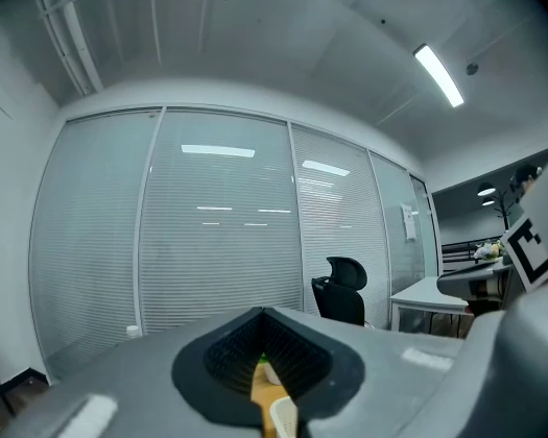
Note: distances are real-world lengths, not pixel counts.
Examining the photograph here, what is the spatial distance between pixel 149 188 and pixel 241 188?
60.0 cm

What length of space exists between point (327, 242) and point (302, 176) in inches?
21.53

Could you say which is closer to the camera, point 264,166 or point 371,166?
point 264,166

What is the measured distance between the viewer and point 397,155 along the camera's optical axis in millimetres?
2073

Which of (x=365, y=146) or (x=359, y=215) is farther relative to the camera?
(x=365, y=146)

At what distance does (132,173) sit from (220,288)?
94.5cm

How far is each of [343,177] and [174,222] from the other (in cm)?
143.7

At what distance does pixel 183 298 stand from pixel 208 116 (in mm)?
1332

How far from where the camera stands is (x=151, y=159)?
0.85 m

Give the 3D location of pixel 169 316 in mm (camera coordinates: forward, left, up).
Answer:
(693, 594, -559)

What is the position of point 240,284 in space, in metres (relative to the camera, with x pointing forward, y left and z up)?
(0.889, 0.199, -0.395)

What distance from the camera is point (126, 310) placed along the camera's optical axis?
595 millimetres

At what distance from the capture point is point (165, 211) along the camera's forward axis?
0.83 m

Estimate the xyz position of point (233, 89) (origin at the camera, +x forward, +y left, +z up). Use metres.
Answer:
(1.228, 0.352, 1.227)

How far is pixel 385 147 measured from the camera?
1971 mm

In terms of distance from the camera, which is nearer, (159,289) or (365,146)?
(159,289)

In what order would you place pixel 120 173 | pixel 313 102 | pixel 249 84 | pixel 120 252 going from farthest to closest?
pixel 313 102 > pixel 249 84 > pixel 120 173 > pixel 120 252

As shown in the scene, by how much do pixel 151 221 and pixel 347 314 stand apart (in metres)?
1.16

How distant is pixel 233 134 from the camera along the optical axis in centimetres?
111.8

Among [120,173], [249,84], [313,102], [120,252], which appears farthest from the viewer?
[313,102]

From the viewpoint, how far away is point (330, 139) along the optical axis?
1505 mm

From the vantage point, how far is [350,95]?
6.026 feet

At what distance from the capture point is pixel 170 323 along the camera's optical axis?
2.242 feet
